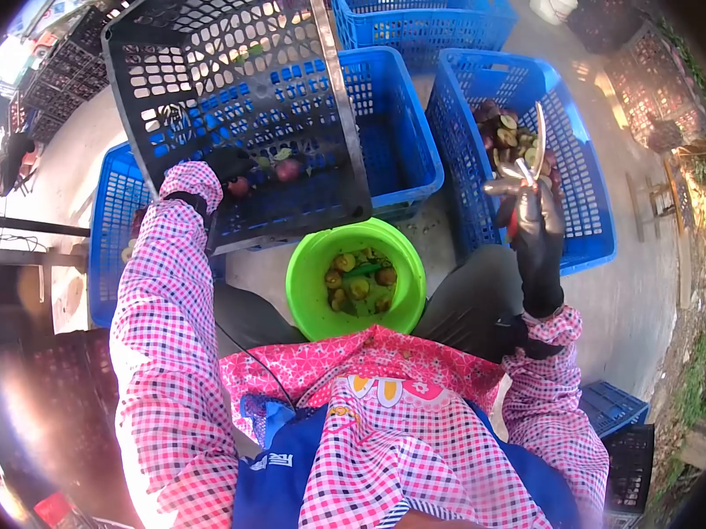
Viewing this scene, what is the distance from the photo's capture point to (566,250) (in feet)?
1.99

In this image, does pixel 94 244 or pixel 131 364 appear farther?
pixel 94 244

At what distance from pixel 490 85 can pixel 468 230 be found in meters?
0.45

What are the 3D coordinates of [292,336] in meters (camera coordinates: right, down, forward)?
(-0.119, 0.143, 0.519)

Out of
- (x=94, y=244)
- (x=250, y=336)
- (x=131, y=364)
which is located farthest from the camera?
(x=94, y=244)

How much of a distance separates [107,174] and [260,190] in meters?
0.57

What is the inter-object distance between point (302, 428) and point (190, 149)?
2.064 feet

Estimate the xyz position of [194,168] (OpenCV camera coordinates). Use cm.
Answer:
(-23.1, -14.3, 33.1)

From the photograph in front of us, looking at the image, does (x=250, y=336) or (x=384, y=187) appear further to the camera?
(x=384, y=187)

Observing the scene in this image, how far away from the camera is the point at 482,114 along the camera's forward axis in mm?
656

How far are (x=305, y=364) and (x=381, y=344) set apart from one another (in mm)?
137

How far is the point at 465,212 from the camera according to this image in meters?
0.61

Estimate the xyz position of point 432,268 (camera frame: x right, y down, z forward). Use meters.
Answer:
(0.228, 0.011, 0.754)

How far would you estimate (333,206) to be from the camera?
456 millimetres

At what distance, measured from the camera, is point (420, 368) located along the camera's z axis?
1.328ft

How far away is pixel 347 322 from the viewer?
72.2cm

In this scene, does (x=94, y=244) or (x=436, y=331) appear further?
(x=94, y=244)

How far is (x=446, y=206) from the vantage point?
2.401 ft

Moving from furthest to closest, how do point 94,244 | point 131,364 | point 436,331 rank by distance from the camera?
point 94,244, point 436,331, point 131,364

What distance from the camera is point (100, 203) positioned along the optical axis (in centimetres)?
54.7

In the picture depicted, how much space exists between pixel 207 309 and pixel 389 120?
674mm

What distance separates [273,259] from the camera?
833 millimetres

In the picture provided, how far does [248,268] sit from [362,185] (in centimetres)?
57.0
